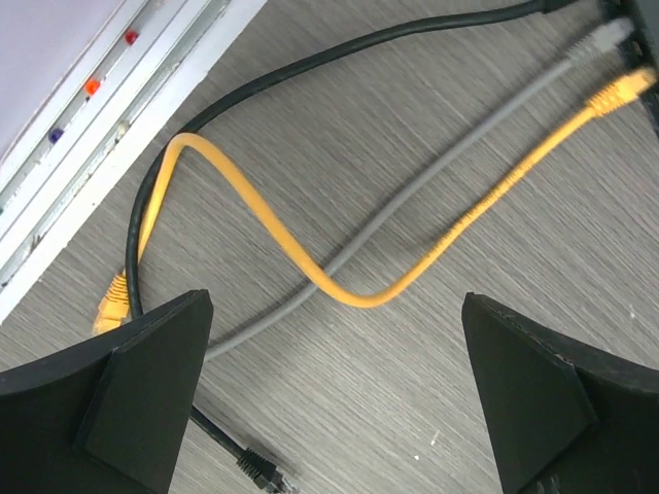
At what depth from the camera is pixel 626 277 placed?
0.262 meters

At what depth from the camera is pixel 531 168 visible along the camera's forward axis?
250mm

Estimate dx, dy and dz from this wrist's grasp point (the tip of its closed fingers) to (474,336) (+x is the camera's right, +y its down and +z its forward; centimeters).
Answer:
(4.4, 0.9, -1.2)

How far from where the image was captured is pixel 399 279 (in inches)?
9.24

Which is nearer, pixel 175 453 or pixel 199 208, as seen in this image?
pixel 175 453

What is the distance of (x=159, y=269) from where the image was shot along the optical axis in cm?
25.5

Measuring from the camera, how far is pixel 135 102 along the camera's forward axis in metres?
0.238

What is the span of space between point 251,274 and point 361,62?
0.132m

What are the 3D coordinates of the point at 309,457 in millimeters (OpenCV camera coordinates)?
(-12, 132, 278)

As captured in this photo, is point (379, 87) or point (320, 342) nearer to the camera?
point (379, 87)

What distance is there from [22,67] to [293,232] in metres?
0.151

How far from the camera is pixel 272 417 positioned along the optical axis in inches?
10.75

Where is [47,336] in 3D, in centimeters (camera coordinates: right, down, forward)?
(-16.3, 5.2, 26.1)

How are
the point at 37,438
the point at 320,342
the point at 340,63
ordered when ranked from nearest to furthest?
1. the point at 37,438
2. the point at 340,63
3. the point at 320,342

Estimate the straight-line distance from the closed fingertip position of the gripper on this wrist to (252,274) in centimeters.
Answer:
11.7

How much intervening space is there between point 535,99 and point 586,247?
92mm

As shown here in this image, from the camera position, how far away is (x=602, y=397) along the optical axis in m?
0.069

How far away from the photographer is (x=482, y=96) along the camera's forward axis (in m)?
0.241

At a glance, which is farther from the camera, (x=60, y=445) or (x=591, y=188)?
(x=591, y=188)

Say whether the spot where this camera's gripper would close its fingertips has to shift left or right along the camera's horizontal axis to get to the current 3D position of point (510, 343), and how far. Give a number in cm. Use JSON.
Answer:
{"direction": "right", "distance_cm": 4.2}

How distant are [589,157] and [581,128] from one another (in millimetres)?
18

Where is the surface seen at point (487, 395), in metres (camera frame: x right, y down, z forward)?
(0.045, 0.042, 0.124)

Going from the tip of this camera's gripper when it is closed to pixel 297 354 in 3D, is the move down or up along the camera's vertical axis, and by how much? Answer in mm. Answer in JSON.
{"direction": "down", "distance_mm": 46}

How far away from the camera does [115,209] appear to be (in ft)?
0.816

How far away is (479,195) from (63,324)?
25.1 centimetres

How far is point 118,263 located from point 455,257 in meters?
0.193

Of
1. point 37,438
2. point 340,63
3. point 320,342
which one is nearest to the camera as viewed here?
point 37,438
